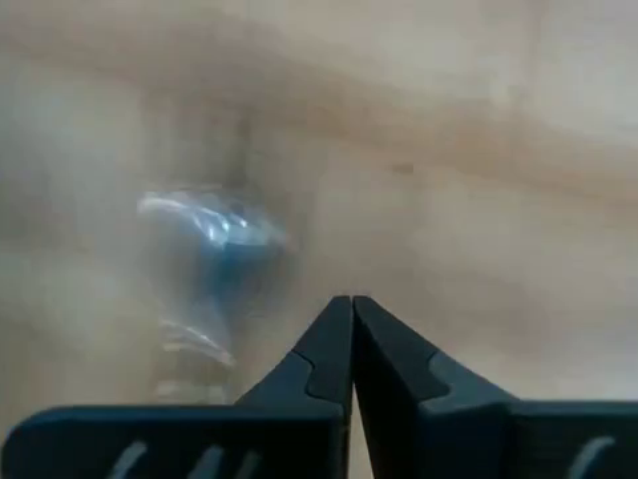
[INFO] depth reading for the point at (569,268) (cm): 12.0
[INFO] the point at (621,29) distance from the point at (422,216) (cm): 7.6
[INFO] the point at (584,111) depth from viewpoint (cm): 11.9
[INFO] range to the point at (85,268) (cm): 11.3
[INFO] distance from camera to the point at (621,29) (cm): 11.9
[INFO] true distance the point at (569,268) to the point at (85,268) (cm): 13.1
